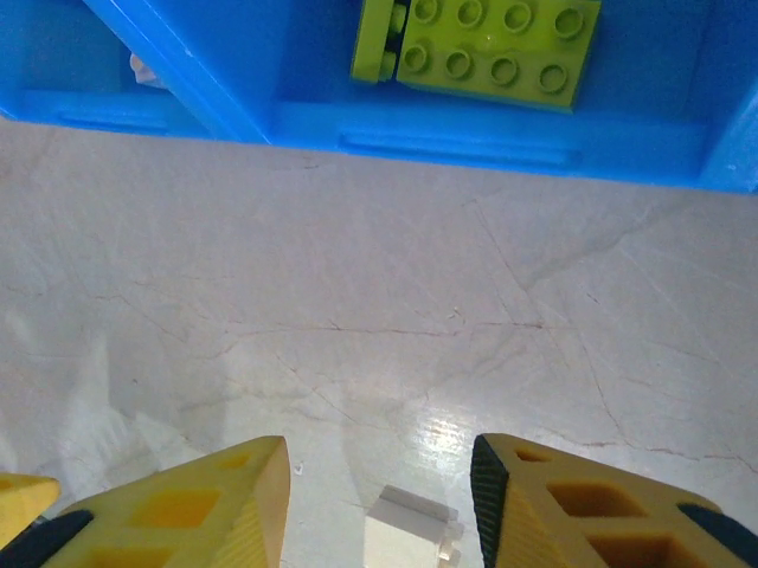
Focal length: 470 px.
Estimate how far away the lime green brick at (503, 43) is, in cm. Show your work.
Physical size ≈ 6.3 cm
Edges: (406, 29), (586, 56)
Size in pixels = √((586 − 406)² + (56 − 29)²) = 182 px
Distance from the camera = focal length × physical size / size in pixels = 470 × 6.3 / 182 = 16.3 cm
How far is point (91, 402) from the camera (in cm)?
34.5
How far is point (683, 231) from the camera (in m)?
0.162
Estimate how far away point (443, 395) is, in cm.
21.6
